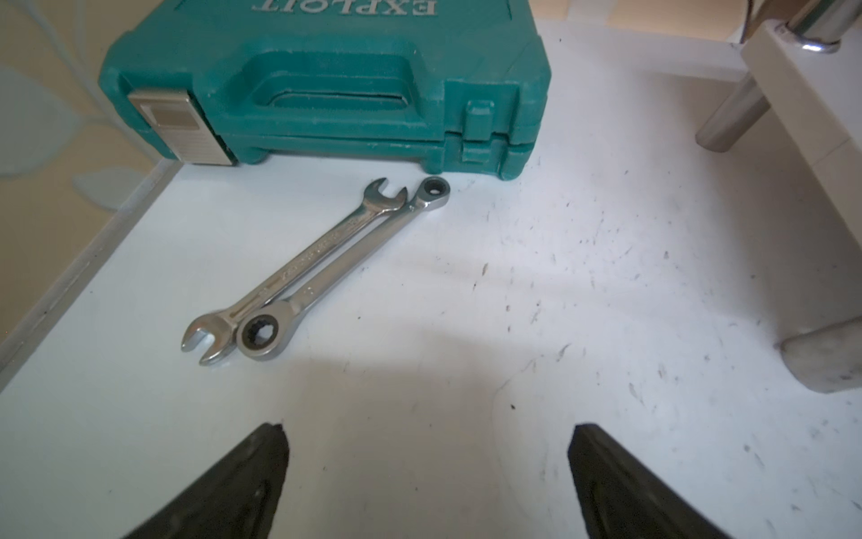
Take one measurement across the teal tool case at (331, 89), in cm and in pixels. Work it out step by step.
Real size: about 22.6 cm
Edges: (103, 89), (547, 89)
Size in the image = 547 - 103 = 444 px
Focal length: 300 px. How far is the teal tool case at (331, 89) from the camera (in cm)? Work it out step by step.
Distance from the camera = focal length * real size / size in the image = 300 * 22.6 / 444 = 15.3 cm
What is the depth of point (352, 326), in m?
0.150
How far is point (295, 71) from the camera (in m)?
0.181
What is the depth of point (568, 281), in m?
0.165
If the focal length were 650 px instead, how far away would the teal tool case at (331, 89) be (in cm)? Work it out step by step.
Distance from the camera = focal length * real size / size in the image = 650 * 22.6 / 444 = 33.1 cm
